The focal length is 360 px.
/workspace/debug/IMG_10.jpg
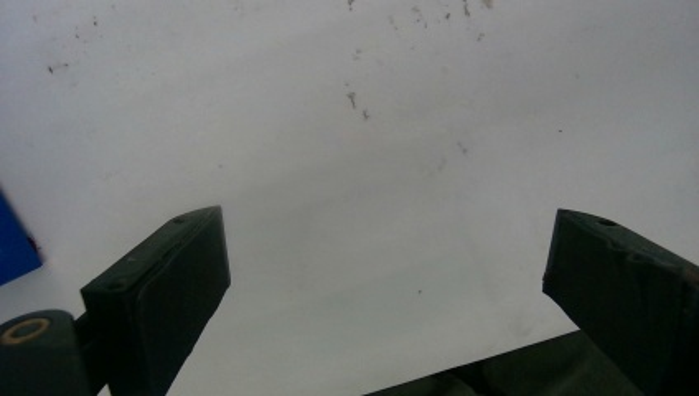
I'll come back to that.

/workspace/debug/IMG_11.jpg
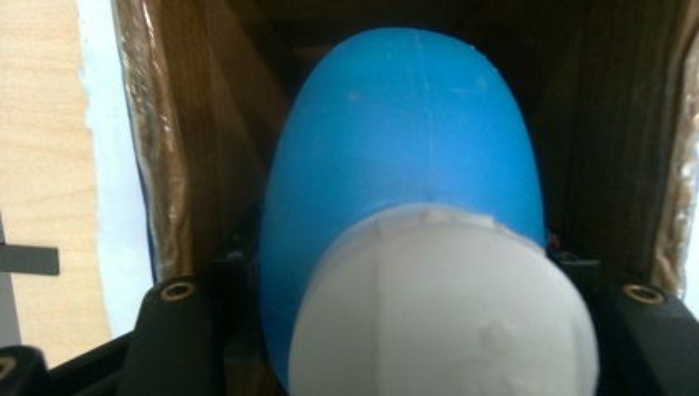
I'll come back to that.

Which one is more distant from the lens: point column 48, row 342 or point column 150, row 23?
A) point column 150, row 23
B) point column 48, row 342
B

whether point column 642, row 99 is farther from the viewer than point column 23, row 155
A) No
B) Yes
A

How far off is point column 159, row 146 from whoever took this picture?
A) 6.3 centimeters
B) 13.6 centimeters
A

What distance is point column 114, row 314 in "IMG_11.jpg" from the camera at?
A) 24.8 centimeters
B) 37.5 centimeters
A

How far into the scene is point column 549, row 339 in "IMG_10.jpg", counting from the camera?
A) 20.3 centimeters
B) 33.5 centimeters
A

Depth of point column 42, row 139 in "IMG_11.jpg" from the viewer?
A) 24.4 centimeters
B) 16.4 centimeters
A

